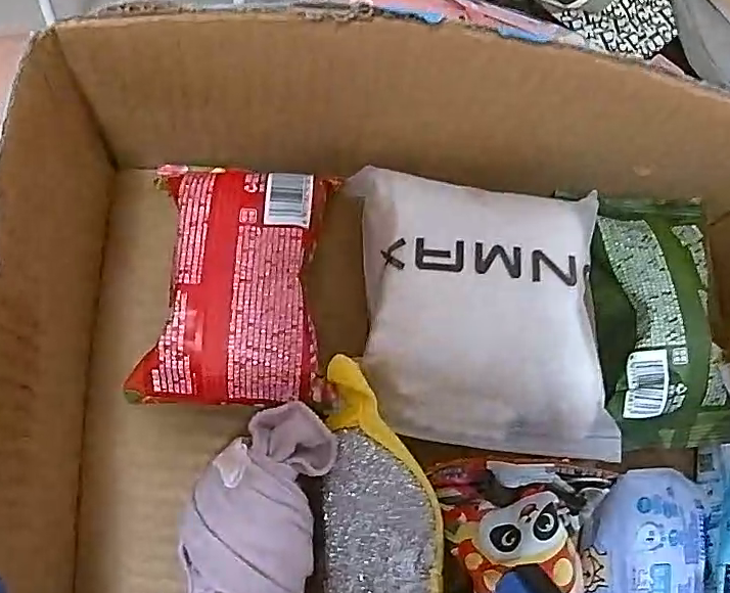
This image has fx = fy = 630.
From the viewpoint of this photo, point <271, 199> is 0.248 m away.
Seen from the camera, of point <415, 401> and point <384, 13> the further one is point <415, 401>.
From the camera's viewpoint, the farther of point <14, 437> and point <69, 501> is point <69, 501>.
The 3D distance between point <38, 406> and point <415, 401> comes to 0.141 m.
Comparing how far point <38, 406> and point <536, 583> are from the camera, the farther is point <38, 406>.
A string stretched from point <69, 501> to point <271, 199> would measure 0.148 m.
